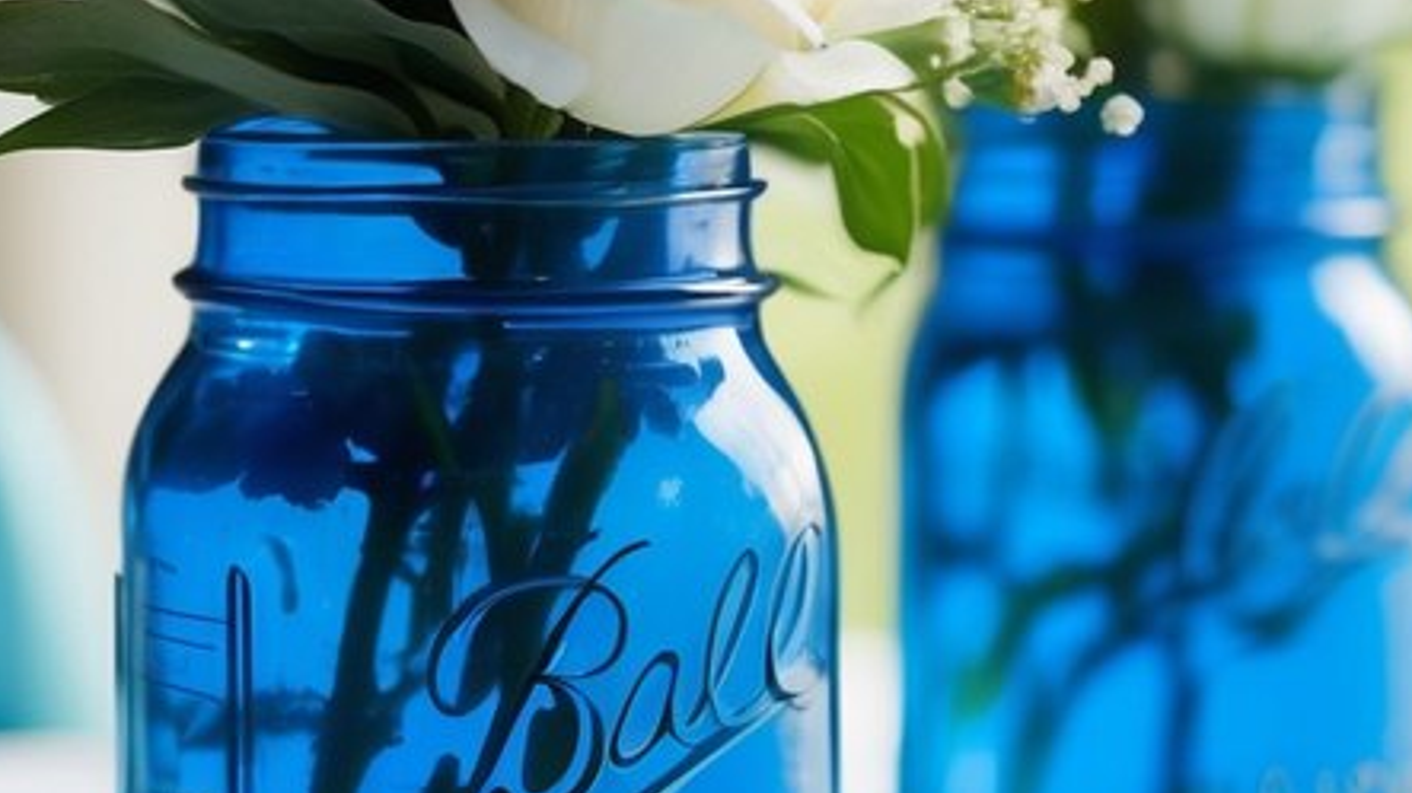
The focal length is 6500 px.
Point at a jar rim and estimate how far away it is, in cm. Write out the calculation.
Pixel: (466, 167)
Endpoints: (196, 167), (753, 170)
Apparent size = √((753 − 196)² + (170 − 167)²) = 557 px
True size ≈ 6.2 cm
Distance from the camera = focal length × true size ÷ apparent size = 6500 × 6.2 ÷ 557 = 72.4 cm
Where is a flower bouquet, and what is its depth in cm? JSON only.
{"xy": [505, 275], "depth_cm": 72.7}
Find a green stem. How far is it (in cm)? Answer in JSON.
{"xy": [454, 791], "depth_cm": 72.0}
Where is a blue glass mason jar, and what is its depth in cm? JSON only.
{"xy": [473, 740], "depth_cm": 72.1}
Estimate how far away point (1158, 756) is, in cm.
88.8
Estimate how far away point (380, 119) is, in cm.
72.9
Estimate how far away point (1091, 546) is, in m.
0.89
